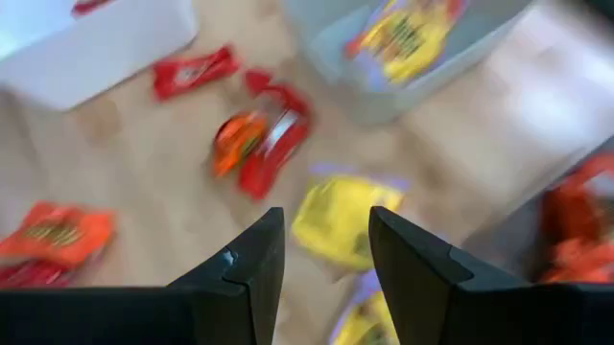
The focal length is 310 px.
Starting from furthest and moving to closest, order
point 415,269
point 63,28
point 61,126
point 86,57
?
1. point 61,126
2. point 86,57
3. point 63,28
4. point 415,269

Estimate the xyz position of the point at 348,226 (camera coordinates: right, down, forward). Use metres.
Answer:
(0.034, 0.044, 0.247)

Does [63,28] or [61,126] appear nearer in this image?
[63,28]

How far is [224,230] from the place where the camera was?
0.268 m

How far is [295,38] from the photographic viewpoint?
0.328 metres

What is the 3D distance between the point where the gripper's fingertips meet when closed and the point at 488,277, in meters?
0.054

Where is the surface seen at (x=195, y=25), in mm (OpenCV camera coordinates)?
(-118, -154, 331)

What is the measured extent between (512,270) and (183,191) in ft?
0.919

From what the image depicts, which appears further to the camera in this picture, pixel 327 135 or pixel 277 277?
pixel 327 135

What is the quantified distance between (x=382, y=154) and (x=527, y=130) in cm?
13.1

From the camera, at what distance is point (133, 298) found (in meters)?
0.034

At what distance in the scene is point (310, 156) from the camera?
11.20 inches

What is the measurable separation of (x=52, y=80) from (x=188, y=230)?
7.26 inches

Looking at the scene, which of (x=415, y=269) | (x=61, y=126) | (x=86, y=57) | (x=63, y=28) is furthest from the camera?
(x=61, y=126)

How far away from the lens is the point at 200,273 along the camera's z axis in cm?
6.1

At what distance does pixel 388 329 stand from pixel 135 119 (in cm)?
29.6

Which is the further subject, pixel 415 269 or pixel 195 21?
pixel 195 21

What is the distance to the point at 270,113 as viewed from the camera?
0.300m

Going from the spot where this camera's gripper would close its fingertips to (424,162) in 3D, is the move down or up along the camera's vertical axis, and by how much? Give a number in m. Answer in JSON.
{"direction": "up", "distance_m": 0.026}

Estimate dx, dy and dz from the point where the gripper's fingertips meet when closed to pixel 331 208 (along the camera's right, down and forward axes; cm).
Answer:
(1.0, 1.2, 14.0)

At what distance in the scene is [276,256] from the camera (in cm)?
8.1

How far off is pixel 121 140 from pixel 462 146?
1.056ft

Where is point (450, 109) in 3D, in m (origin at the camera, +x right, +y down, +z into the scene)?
(0.134, -0.056, 0.289)

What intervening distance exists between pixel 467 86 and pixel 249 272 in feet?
0.992

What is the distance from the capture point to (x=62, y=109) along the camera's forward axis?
12.35 inches

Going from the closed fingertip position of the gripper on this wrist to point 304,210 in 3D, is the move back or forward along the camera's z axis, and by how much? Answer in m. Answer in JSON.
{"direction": "forward", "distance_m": 0.146}

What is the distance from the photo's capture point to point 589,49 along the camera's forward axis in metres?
0.298
